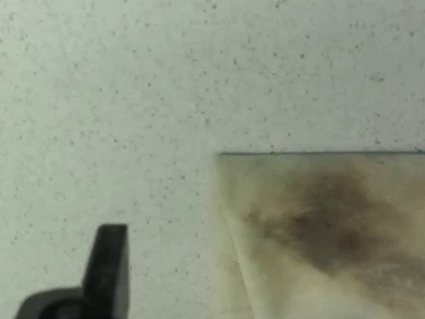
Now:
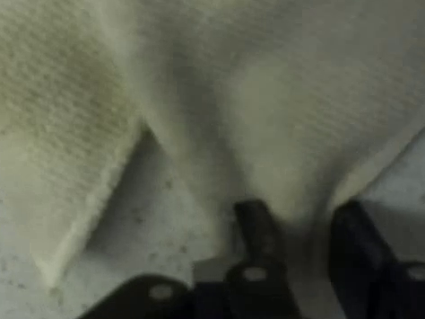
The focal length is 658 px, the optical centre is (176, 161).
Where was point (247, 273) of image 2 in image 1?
on the gripper
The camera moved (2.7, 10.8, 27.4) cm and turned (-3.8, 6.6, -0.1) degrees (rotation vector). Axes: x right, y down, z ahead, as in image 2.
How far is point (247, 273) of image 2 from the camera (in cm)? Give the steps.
In image 1: it moves with the camera, so can't triangulate
Estimated depth ≈ 12.8 cm
